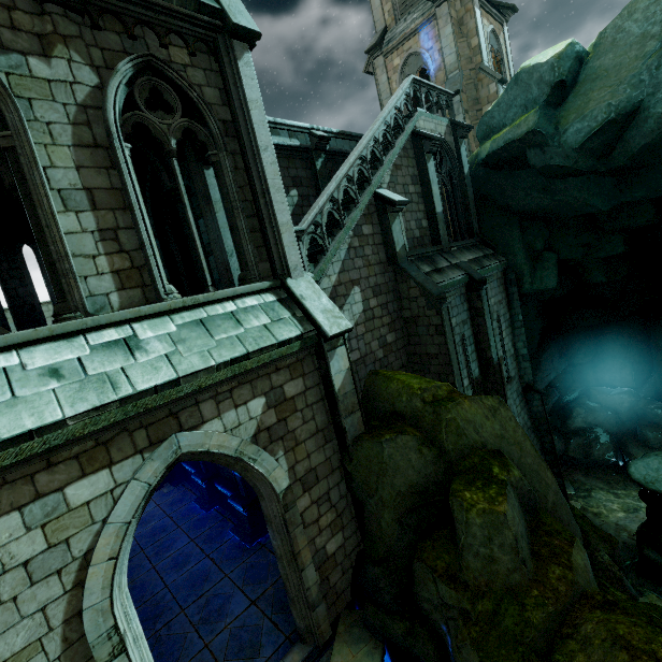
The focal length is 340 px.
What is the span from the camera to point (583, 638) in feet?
15.0

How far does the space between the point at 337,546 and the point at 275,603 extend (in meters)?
2.33

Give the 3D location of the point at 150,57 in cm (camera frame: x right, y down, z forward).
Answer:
(-324, -493, 614)

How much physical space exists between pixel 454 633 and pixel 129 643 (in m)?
4.94

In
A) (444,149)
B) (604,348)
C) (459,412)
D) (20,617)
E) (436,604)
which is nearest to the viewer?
(20,617)

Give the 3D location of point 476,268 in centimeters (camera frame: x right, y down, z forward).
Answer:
(580, -251, 1370)

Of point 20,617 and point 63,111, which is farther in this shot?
point 63,111

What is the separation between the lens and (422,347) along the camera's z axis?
1174 cm

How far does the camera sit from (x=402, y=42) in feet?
63.4

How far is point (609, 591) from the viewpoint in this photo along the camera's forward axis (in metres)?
6.54

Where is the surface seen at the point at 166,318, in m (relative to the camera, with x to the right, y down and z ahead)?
(-2.88, -0.22, 5.98)

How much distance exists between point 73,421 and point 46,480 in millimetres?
810

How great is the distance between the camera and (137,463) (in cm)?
509

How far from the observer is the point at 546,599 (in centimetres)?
502

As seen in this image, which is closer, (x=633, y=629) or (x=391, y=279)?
(x=633, y=629)

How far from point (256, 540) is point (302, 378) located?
641cm

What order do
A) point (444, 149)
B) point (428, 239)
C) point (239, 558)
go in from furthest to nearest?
1. point (444, 149)
2. point (428, 239)
3. point (239, 558)

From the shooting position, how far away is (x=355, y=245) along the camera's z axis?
1070 cm

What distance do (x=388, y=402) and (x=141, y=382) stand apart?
5.26m

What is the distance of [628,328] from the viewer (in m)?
20.2

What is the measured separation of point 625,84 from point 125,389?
13707 mm

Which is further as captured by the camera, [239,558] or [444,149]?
[444,149]

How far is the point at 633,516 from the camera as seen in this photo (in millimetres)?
17306
